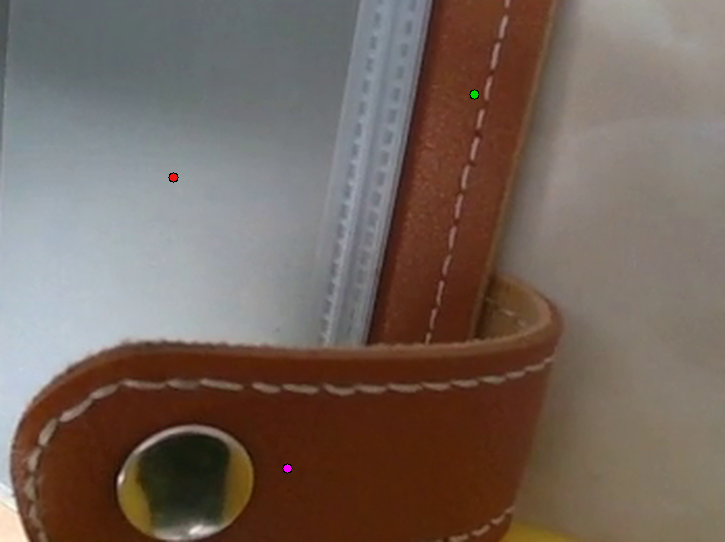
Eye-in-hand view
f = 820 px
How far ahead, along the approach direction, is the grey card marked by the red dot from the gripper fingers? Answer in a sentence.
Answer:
Only counting the approach direction, the grey card marked by the red dot is forward of the fingertip plane by 0.015 meters.
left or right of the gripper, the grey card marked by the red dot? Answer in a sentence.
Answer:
The lateral correction needed for the grey card marked by the red dot is to the left.
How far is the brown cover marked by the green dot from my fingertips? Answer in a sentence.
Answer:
The straight-line distance between the gripper tips and the brown cover marked by the green dot is 0.053 meters.
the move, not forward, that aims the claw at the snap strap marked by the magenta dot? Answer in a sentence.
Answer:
The lateral and vertical move bringing the gripper in line with the snap strap marked by the magenta dot is 0.002 meters to the left and 0.030 meters up.
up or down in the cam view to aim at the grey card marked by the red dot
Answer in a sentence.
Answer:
Per the wrist feed, pointing the jaws at the grey card marked by the red dot needs a move up.
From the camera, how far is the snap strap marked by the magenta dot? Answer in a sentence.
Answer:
Seen from the camera, the snap strap marked by the magenta dot lies at a depth of 0.061 meters.
